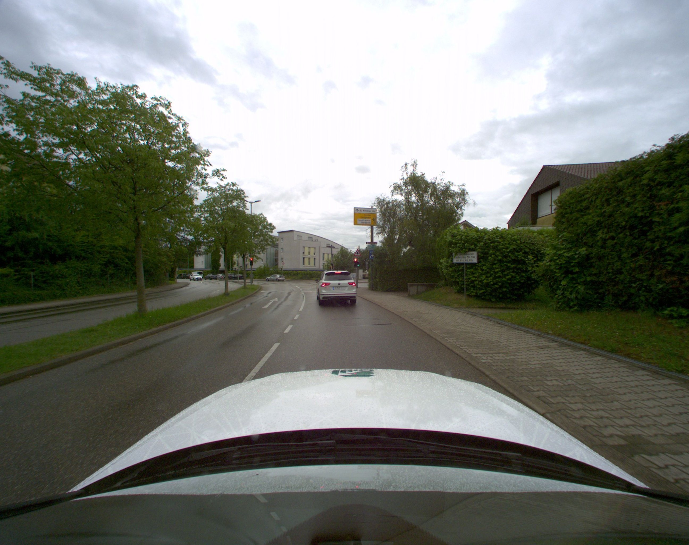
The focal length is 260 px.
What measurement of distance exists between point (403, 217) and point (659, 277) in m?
14.4

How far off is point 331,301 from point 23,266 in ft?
60.7

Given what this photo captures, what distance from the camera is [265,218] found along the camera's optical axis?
875 inches

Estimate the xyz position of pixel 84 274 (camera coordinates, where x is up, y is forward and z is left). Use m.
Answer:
(-0.25, 17.67, 18.18)

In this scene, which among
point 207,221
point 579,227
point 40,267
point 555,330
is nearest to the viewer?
point 555,330

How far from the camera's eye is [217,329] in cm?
727

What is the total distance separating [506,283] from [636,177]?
5299mm

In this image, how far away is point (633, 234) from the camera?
5.12m

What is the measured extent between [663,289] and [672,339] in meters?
1.05

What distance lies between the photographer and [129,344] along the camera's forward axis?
5824 mm

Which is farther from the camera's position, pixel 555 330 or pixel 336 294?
pixel 336 294

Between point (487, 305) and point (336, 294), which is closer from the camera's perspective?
point (487, 305)

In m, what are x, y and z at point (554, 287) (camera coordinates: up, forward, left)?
(-0.44, 6.99, -5.56)

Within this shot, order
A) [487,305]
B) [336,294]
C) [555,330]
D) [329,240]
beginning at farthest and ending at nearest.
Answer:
[329,240], [336,294], [487,305], [555,330]

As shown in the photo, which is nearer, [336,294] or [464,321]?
[464,321]

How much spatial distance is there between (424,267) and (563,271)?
12364 mm

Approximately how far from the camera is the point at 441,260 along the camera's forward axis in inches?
450

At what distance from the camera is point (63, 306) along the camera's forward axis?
1362cm

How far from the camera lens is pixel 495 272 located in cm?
990

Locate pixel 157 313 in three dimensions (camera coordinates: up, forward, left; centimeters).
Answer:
(-127, 794, 590)

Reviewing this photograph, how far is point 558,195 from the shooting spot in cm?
711

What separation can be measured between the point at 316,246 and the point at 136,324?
64.8 metres

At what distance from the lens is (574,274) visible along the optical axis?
626cm
